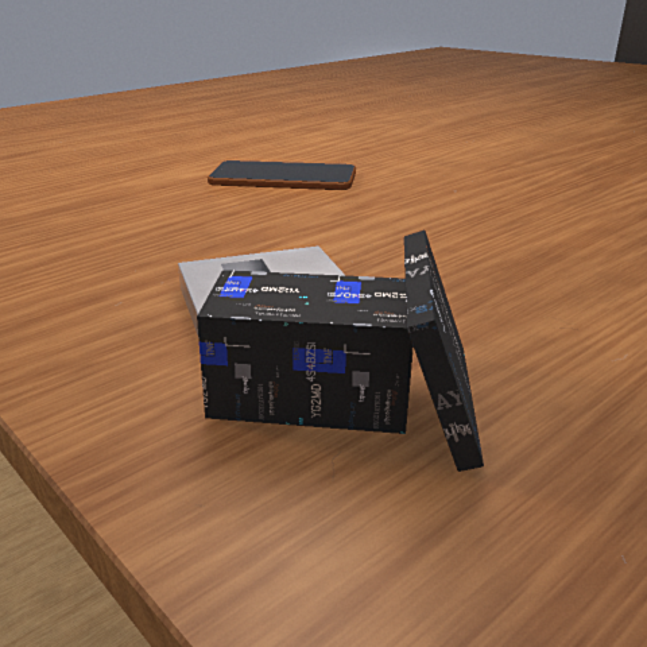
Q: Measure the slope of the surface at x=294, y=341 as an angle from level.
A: 90 degrees
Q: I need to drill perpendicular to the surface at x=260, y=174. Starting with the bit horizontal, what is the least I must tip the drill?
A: 88 degrees
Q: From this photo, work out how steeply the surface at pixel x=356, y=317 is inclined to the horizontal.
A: 0 degrees
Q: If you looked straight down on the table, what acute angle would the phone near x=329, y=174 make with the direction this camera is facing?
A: 83 degrees
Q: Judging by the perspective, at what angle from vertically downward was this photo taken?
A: 62 degrees
